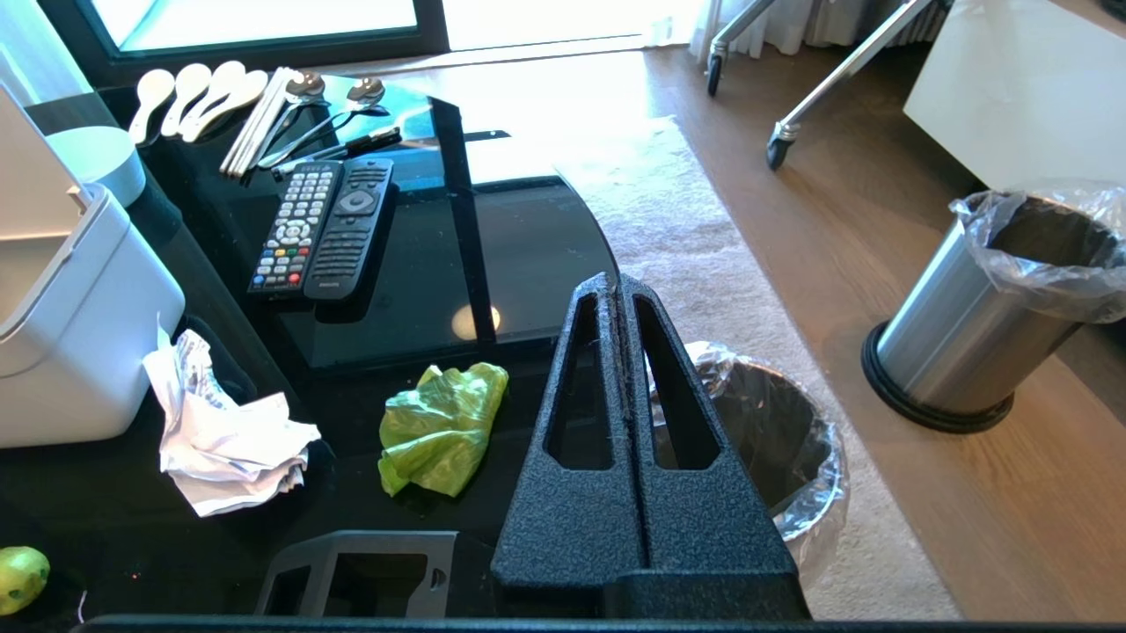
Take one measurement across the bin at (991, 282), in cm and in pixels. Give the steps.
True size ≈ 21.1 cm
Endpoints: (948, 232), (1051, 352)
Size in pixels = √((1051 - 948)² + (352 - 232)²) = 158 px
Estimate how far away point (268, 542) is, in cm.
35.7
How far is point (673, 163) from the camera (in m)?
1.38
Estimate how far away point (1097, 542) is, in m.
0.79
